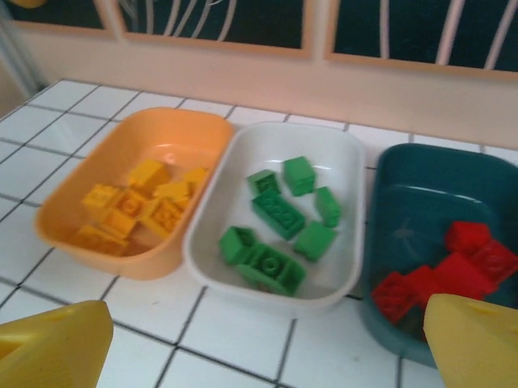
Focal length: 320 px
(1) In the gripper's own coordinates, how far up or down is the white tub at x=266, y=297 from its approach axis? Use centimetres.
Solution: Down 12 cm.
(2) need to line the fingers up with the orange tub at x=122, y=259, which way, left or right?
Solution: Left.
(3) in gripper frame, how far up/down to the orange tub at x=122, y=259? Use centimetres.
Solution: Down 11 cm.
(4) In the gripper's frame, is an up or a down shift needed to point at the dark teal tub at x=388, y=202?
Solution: Down.
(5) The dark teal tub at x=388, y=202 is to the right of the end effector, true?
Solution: Yes.
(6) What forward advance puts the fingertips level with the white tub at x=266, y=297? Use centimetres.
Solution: Approx. 13 cm.
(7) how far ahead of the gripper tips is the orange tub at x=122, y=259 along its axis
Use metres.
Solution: Approx. 0.17 m.
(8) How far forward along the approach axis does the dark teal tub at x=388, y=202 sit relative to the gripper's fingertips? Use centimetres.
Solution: Approx. 29 cm.
